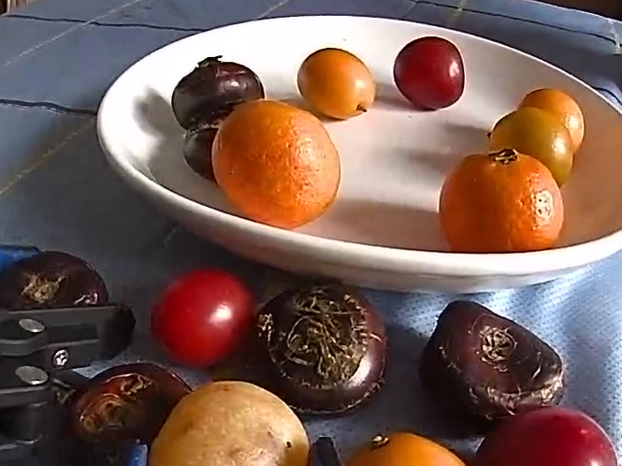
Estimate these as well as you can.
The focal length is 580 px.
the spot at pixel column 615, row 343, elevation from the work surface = 0 cm
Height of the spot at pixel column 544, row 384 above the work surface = 2 cm
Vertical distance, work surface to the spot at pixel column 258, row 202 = 3 cm
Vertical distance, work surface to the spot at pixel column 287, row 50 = 2 cm
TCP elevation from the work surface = 2 cm
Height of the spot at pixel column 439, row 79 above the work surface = 3 cm
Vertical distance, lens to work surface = 14 cm
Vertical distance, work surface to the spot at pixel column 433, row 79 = 3 cm
